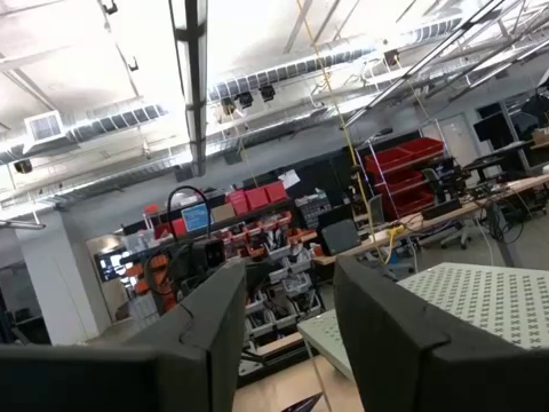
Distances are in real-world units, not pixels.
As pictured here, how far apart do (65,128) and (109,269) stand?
6.681 feet

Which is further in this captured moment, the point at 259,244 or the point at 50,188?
the point at 50,188

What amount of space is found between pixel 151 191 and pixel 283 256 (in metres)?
2.770

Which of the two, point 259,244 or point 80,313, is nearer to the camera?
point 259,244

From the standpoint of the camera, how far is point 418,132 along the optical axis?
5088 mm

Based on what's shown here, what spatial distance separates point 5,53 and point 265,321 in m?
2.488

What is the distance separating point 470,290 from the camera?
1.318 ft

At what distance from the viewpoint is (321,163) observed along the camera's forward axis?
4.906m

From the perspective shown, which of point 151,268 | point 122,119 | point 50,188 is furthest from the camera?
point 50,188

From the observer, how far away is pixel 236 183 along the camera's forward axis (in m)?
4.712

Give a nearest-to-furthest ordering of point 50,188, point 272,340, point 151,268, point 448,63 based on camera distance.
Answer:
point 272,340, point 151,268, point 50,188, point 448,63

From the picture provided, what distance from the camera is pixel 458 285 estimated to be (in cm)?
42.8

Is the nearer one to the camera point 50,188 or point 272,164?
point 50,188

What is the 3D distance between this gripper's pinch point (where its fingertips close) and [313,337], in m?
0.338

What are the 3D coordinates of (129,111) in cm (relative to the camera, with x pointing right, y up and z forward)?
(-130.6, 84.8, 325.8)

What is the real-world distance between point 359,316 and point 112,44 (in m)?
3.143

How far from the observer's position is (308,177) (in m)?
4.870

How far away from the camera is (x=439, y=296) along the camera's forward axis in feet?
1.357

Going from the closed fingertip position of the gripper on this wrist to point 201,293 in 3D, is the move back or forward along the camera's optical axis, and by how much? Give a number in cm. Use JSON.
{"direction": "back", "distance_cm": 3.1}

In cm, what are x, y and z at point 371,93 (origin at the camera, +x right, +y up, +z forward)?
(121.1, 142.2, 477.5)

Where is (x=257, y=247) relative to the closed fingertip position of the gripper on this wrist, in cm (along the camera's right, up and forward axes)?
(-11.6, -25.3, 229.9)

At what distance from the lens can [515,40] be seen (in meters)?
4.789

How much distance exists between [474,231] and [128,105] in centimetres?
438.0

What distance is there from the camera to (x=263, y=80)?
365.4 cm

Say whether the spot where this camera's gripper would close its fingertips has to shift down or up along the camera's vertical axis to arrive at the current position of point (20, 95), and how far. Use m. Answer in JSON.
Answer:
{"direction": "up", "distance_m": 0.923}

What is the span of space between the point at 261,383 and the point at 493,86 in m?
5.778

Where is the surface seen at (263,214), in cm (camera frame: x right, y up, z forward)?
(-7.5, -5.7, 241.3)
